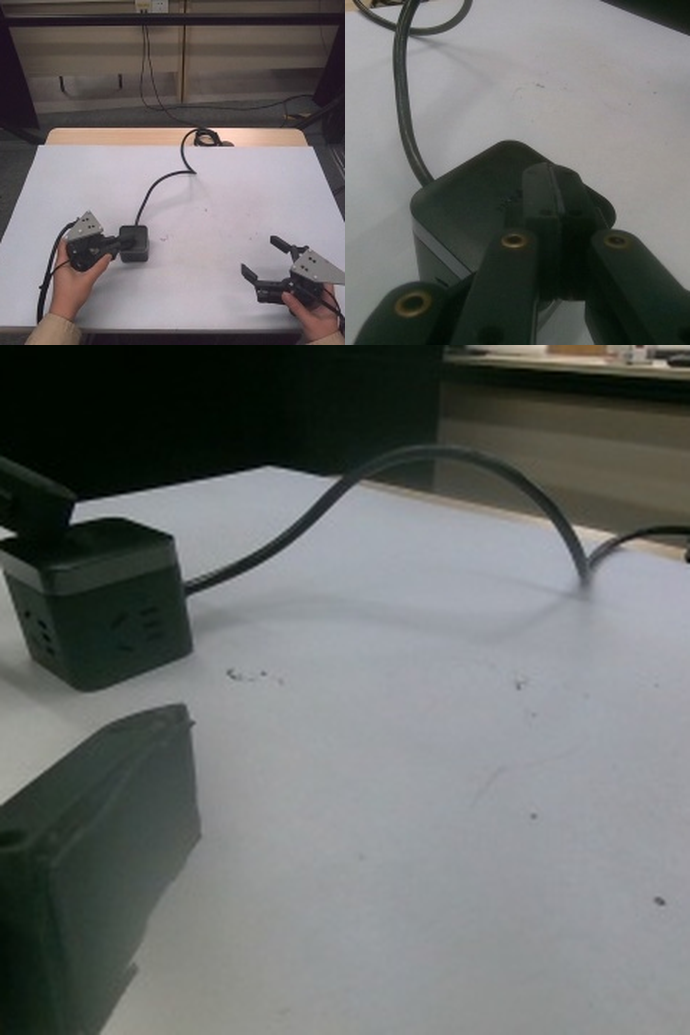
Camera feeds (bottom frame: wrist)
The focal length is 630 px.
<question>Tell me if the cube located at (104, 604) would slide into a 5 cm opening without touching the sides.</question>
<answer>Nope</answer>
